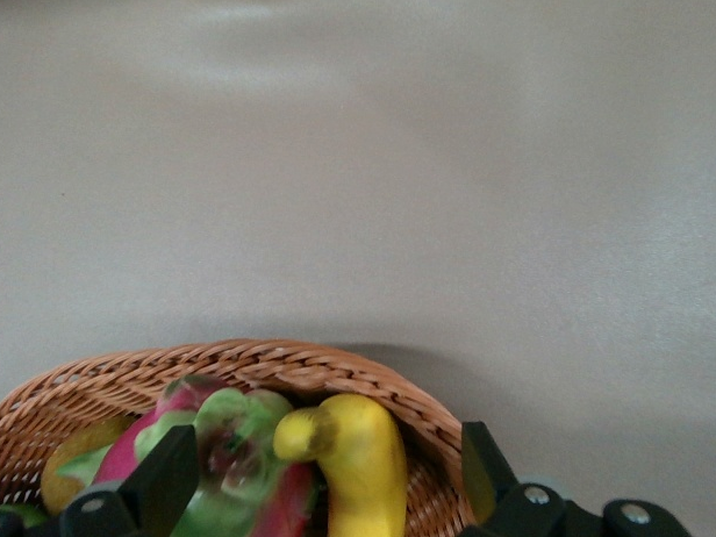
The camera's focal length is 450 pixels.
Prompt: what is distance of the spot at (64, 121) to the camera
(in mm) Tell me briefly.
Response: About 358 mm from the camera.

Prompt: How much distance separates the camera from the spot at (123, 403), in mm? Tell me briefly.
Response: It's about 272 mm away.

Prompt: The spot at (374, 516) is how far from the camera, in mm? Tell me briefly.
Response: It's roughly 197 mm from the lens.

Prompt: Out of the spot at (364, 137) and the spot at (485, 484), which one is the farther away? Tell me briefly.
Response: It's the spot at (364, 137).

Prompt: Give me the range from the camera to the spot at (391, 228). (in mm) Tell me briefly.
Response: I'd say 278 mm.

